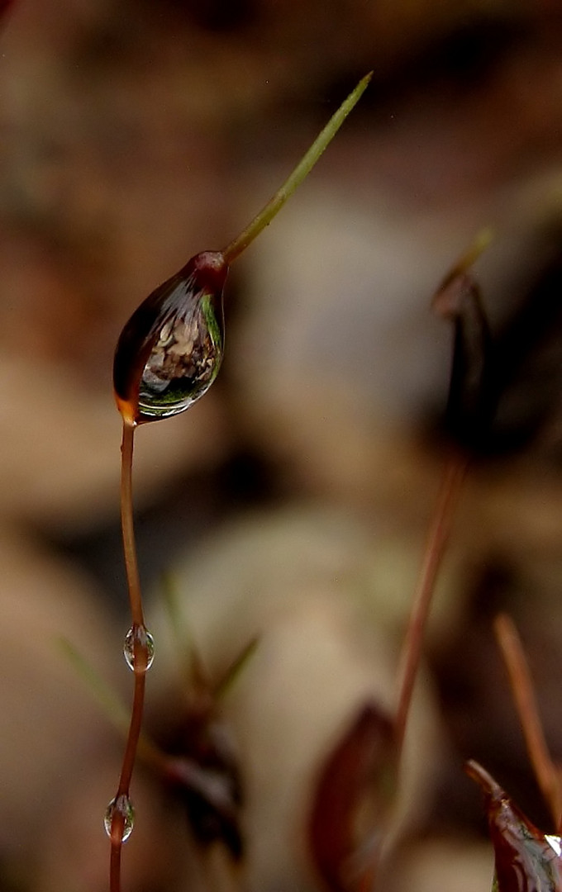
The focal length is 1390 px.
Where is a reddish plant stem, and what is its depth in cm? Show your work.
Location: (426, 587)
Endpoints: (399, 756), (458, 453)
Apparent size = sqrt((458 - 399)^2 + (756 - 453)^2) = 309 px
Physical size: about 1.5 cm
Distance = focal length * physical size / apparent size = 1390 * 1.5 / 309 = 6.7 cm
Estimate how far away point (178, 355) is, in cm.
4.9
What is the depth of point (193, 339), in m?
0.049
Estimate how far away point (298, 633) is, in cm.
8.9
